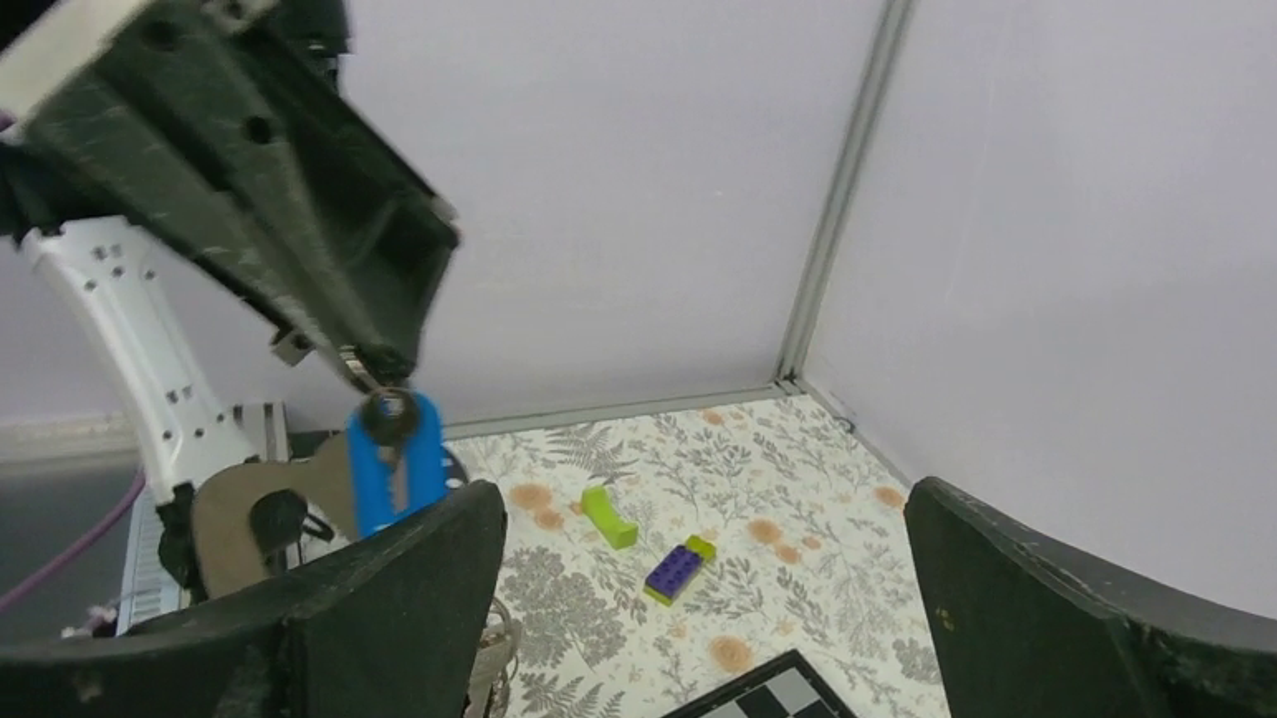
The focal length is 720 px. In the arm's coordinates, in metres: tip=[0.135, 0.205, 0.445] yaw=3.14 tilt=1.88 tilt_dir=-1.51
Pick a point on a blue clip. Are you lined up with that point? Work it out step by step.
Blue clip: pixel (420, 455)
Going straight down, the gripper lands: below the picture
Gap right in the picture ~ -0.069 m
Gap up in the picture ~ 0.030 m
Picture right, in the arm's axes = (cos(yaw), sin(yaw)) = (cos(3.14), sin(3.14)) = (-1.000, 0.002)
Picture up, in the arm's axes = (-sin(yaw), cos(yaw)) = (-0.002, -1.000)
Move = gap right * picture right + gap up * picture up = -0.069 * (-1.000, 0.002) + 0.030 * (-0.002, -1.000) = (0.069, -0.030) m
Target = tip + move = (0.135, 0.205) + (0.069, -0.030) = (0.204, 0.175) m
Distance to move = sqrt(0.069**2 + (-0.030)**2) = 0.075 m
Lined up (within 0.02 m)? 0.075 >= 0.02, so no
